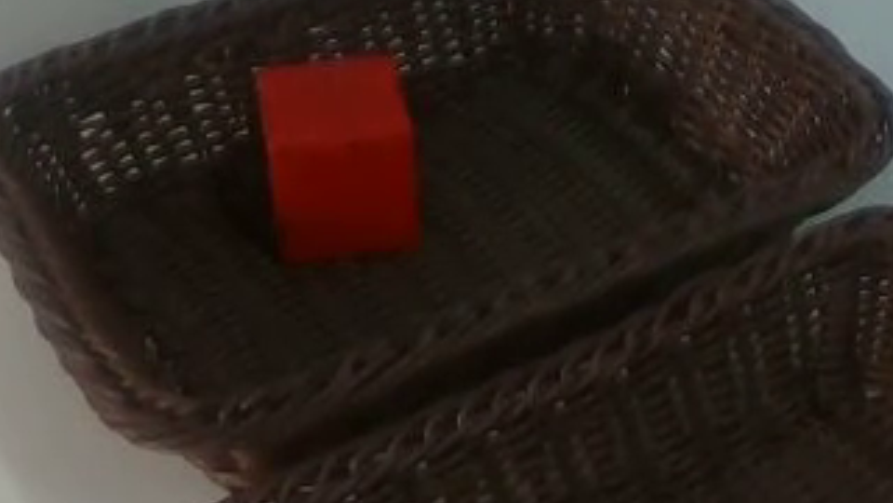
What does the red cube at (339, 155) measure across? Roughly is fine.
5 centimetres
